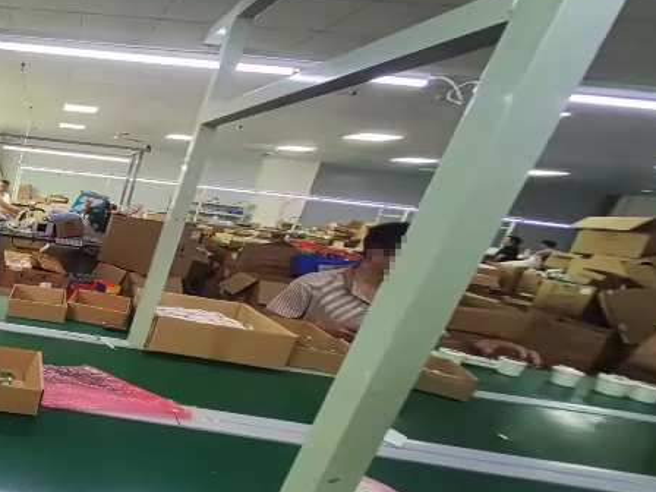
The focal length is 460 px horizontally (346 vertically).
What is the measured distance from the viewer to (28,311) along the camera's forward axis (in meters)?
1.207

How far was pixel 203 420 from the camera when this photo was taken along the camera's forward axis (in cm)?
93.6

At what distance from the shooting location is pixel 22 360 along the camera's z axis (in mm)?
812

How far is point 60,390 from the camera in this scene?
0.822 metres

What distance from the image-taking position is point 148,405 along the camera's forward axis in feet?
2.997

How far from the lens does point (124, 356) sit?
3.946ft

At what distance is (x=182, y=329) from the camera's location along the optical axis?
49.68 inches
